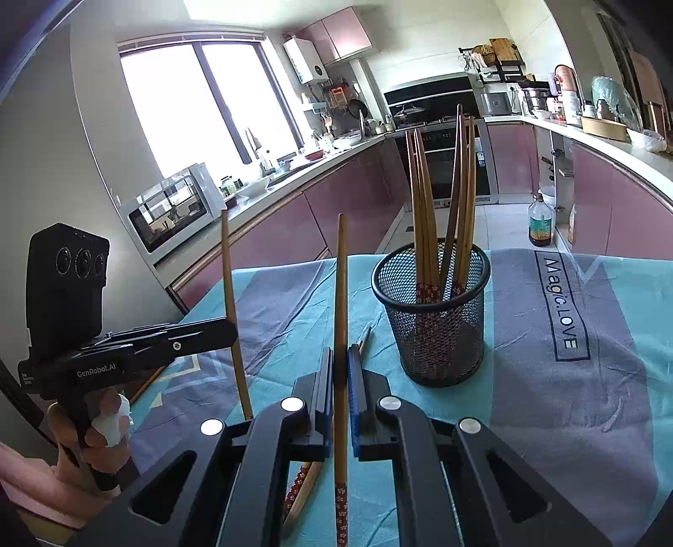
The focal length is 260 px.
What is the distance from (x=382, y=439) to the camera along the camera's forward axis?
6.7 cm

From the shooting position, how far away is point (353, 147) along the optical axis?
1.58 meters

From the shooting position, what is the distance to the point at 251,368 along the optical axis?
298 millimetres

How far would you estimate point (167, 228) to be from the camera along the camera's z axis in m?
0.75

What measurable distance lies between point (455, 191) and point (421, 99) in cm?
251.2

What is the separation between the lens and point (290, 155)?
1976 mm

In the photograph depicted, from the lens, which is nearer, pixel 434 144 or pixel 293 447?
pixel 293 447

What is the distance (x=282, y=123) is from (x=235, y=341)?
238.9 cm

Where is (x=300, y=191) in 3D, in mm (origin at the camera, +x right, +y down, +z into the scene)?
(-165, -446, 1078)

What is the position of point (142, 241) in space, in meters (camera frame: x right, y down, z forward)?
(-0.663, -0.170, 0.680)

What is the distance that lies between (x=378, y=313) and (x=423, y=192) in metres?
0.15

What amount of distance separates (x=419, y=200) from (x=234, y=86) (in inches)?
83.94

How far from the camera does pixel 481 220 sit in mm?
1766

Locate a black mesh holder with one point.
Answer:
(433, 312)

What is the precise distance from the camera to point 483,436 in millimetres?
57

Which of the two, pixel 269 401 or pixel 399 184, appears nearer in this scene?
pixel 269 401

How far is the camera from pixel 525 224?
59.67 inches

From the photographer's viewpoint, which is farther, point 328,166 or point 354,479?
point 328,166
